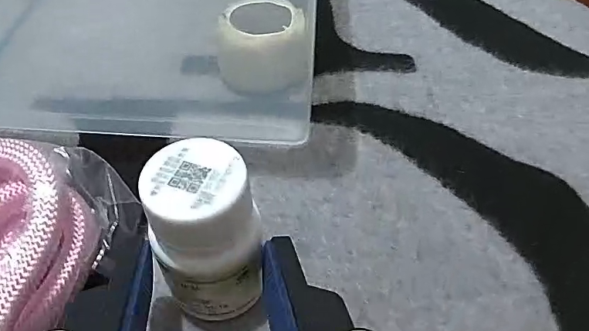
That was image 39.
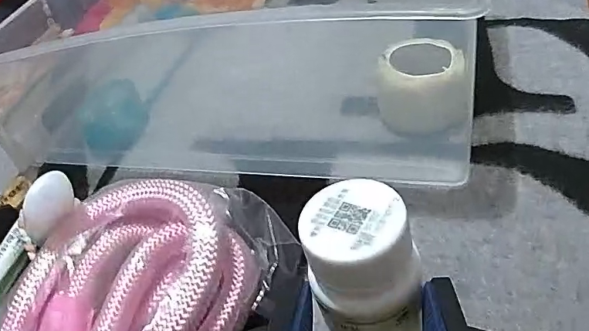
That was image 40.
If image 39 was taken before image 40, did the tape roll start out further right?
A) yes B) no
B
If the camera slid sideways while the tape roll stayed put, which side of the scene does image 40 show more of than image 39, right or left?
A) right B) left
B
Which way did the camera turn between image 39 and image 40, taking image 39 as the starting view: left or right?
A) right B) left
B
